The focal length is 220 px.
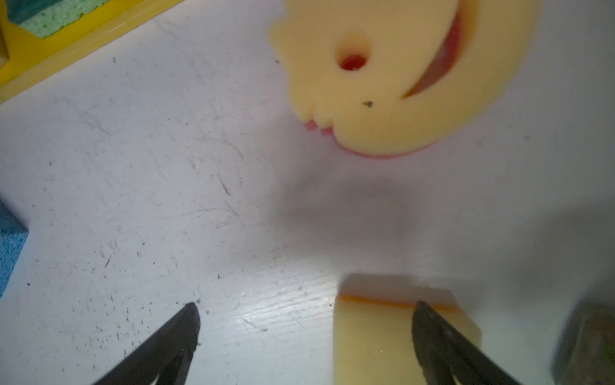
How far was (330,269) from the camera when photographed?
135mm

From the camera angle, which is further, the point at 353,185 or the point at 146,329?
the point at 146,329

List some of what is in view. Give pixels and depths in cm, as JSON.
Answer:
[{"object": "long yellow sponge", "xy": [373, 336], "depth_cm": 11.7}, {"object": "round smiley sponge", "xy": [399, 66], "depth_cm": 9.3}]

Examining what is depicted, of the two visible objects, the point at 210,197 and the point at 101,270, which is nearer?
the point at 210,197

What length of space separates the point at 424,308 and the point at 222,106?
15.7 centimetres

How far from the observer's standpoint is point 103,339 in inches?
7.04

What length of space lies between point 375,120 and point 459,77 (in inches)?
1.42

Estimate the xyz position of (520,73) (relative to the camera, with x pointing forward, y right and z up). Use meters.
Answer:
(0.111, 0.109, 0.056)

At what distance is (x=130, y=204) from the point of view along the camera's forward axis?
0.553 ft

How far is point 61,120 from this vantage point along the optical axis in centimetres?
18.2

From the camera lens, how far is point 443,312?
0.12 meters

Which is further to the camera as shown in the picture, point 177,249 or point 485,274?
point 177,249

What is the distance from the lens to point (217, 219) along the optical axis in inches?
5.99

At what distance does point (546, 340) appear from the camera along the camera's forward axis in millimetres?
111

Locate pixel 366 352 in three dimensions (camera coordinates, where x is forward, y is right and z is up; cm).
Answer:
(11.6, 3.2, -8.2)

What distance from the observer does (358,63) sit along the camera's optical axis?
103 mm

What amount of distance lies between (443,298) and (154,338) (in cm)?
13.8

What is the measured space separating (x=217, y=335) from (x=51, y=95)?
9.12 inches
